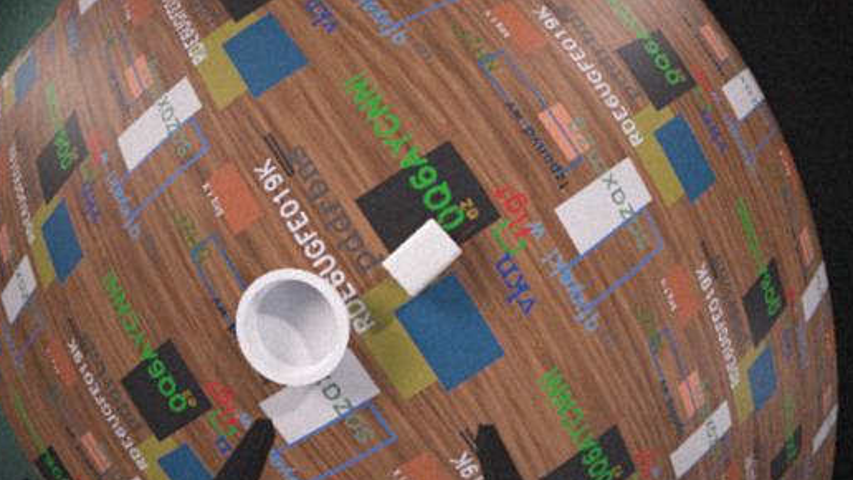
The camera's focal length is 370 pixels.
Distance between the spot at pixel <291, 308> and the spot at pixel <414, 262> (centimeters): 7.5
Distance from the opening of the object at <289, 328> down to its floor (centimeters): 1.5
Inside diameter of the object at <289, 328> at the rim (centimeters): 5.3
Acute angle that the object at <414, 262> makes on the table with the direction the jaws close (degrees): 43
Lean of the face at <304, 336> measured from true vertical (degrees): 90
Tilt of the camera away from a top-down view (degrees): 5
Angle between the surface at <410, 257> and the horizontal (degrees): 1
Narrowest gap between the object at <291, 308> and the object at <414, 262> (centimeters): 2.8
